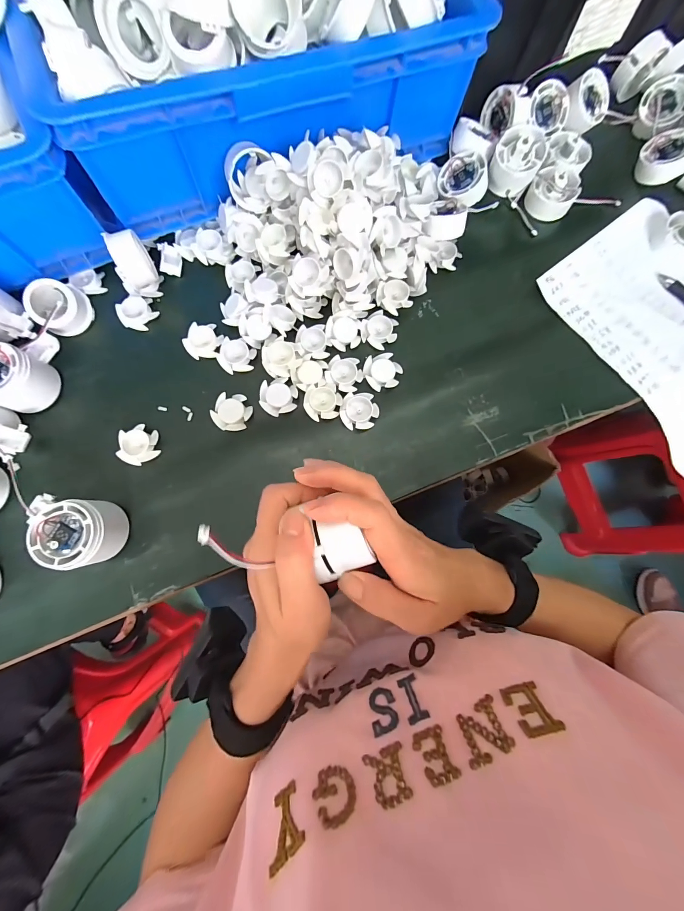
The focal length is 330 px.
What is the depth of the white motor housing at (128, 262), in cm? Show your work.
Opposite edges: (117, 232), (144, 287)
Actual size ≈ 6.5 cm
Size in the image = sqrt((144 - 117)^2 + (287 - 232)^2) = 61 px
Depth = focal length * actual size / size in the image = 330 * 6.5 / 61 = 35.2 cm
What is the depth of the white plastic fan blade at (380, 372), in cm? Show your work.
Opposite edges: (362, 371), (402, 371)
Actual size ≈ 4.4 cm
Size in the image = 402 - 362 = 40 px
Depth = focal length * actual size / size in the image = 330 * 4.4 / 40 = 36.3 cm
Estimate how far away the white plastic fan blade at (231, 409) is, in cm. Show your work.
Opposite edges: (209, 412), (253, 412)
Actual size ≈ 4.6 cm
Size in the image = 253 - 209 = 44 px
Depth = focal length * actual size / size in the image = 330 * 4.6 / 44 = 34.5 cm
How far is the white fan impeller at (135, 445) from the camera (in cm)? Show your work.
Opposite edges: (115, 453), (160, 453)
Actual size ≈ 4.7 cm
Size in the image = 160 - 115 = 45 px
Depth = focal length * actual size / size in the image = 330 * 4.7 / 45 = 34.5 cm
